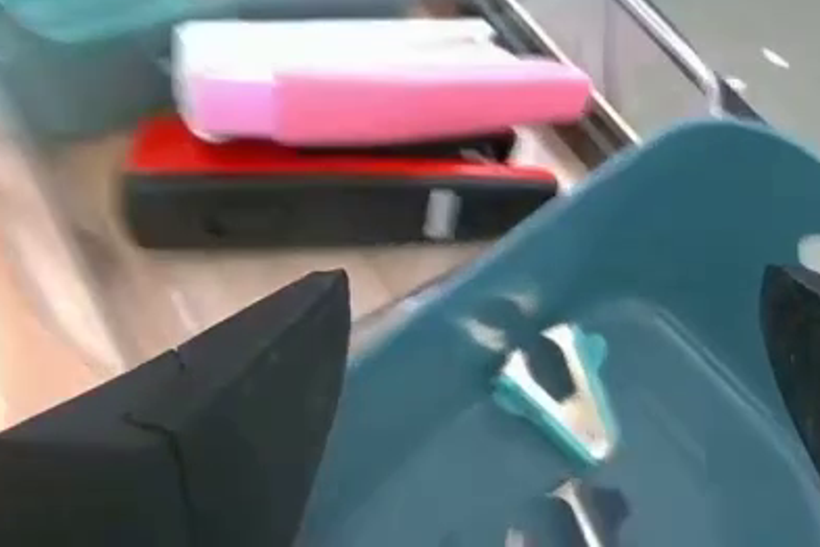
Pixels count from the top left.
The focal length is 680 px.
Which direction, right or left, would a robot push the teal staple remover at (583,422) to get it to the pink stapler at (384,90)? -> Left.
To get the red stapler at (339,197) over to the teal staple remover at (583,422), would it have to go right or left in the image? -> Right.
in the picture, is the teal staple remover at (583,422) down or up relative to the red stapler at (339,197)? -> Down.
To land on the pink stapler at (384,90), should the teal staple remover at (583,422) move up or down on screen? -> Up.
